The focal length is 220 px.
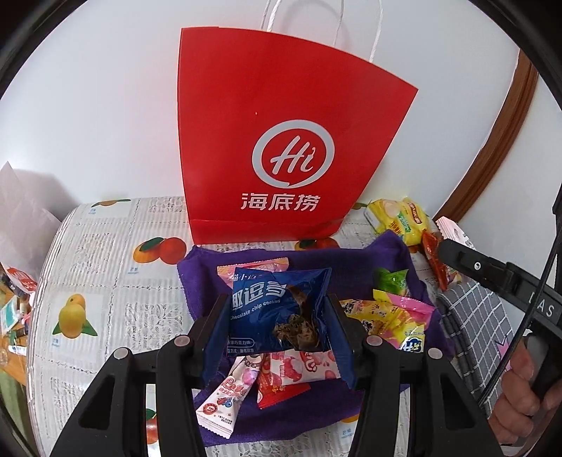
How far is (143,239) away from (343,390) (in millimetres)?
340

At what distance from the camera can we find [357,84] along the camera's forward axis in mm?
143

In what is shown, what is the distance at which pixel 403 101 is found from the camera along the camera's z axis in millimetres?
158

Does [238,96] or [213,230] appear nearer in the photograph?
[238,96]

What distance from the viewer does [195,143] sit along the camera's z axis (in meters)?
0.172

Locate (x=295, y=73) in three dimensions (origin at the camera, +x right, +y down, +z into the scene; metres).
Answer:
(0.014, -0.135, 0.132)

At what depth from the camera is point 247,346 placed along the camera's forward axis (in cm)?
10.4

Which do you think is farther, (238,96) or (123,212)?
(123,212)

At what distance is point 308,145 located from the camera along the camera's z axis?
194 millimetres

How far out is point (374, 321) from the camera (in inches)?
8.41

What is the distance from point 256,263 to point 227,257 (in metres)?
0.042

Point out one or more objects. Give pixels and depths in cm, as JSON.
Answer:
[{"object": "purple cloth", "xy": [197, 277], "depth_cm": 22.7}, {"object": "blue cookie packet", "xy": [279, 309], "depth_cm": 11.1}]

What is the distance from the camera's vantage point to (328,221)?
0.306m

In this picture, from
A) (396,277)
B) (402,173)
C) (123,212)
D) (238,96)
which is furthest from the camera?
(402,173)

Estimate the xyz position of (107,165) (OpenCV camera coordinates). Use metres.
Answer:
(-0.286, -0.132, 0.261)

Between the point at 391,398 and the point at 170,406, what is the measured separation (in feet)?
0.206

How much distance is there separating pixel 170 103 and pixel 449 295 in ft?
1.806

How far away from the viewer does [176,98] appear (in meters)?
0.220
